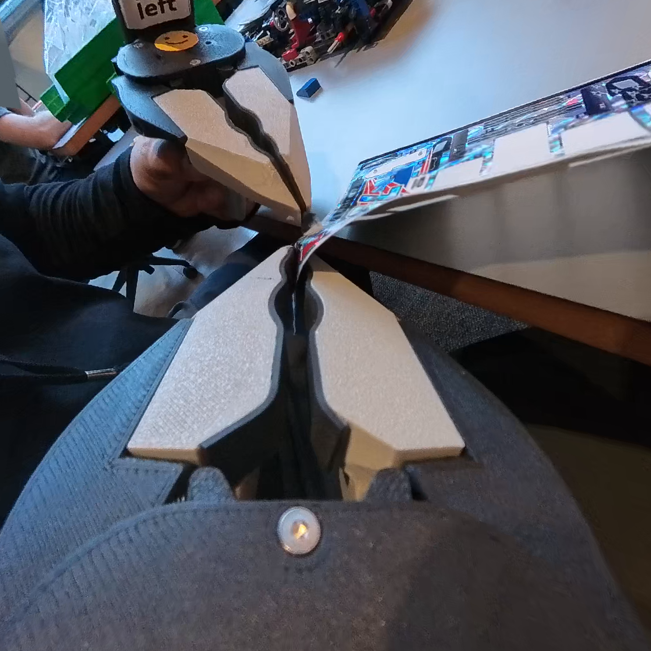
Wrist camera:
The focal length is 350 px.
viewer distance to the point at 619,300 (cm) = 12.5
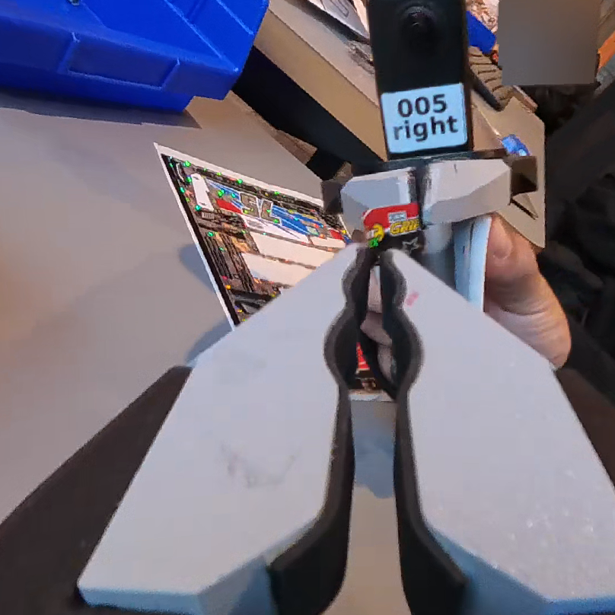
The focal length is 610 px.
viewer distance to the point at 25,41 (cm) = 31.9
